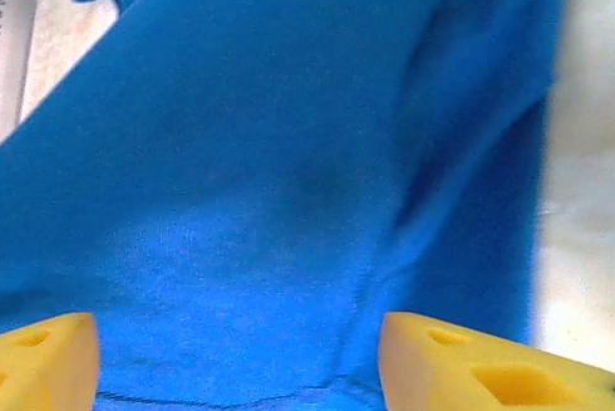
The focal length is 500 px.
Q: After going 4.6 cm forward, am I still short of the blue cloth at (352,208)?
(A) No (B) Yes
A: (B)
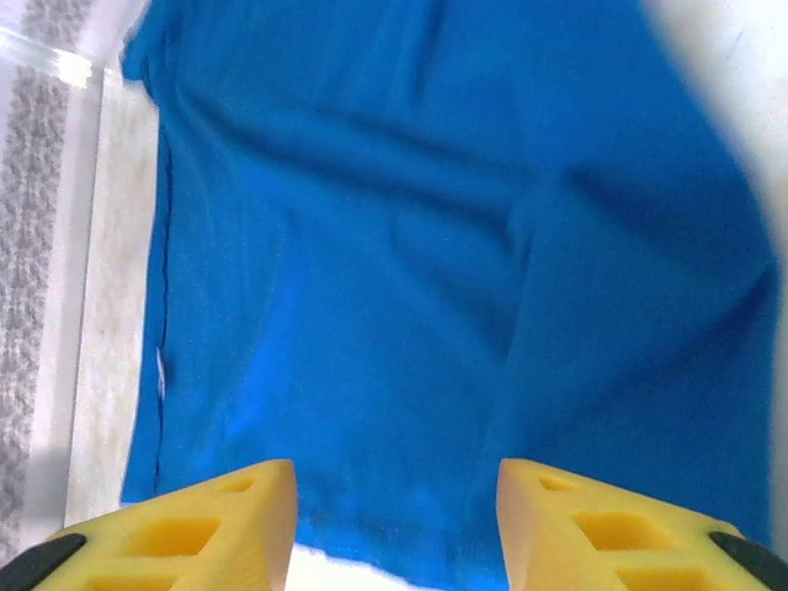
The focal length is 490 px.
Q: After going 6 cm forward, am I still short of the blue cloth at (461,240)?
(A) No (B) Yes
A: (B)
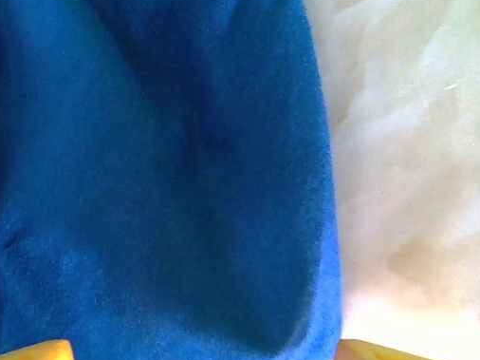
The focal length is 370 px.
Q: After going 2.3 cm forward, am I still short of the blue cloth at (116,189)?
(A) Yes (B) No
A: (A)
